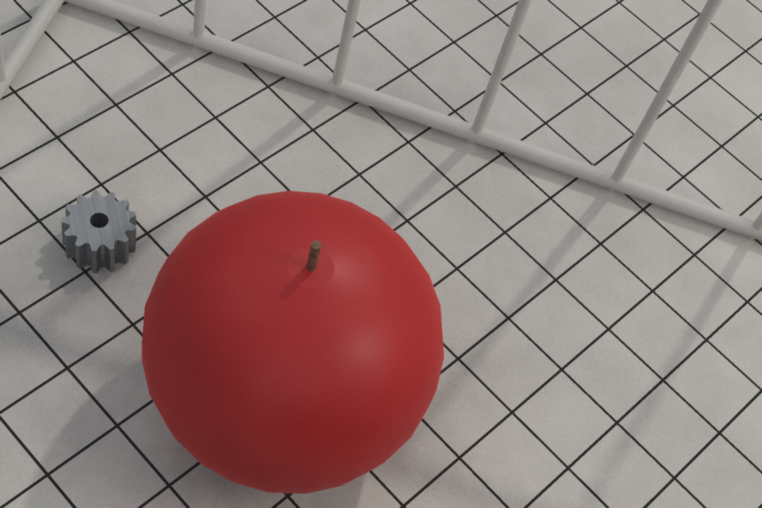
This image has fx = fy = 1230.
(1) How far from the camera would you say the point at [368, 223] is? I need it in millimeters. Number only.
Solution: 322
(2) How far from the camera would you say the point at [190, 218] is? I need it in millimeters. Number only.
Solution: 395
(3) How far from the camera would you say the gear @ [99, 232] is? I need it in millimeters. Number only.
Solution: 372
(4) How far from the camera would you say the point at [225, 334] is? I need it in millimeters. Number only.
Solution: 297
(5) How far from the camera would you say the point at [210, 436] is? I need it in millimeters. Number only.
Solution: 306
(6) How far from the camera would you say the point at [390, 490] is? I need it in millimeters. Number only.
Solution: 356
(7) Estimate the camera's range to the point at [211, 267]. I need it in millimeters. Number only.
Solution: 306
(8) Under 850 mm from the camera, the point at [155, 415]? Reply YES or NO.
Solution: YES.
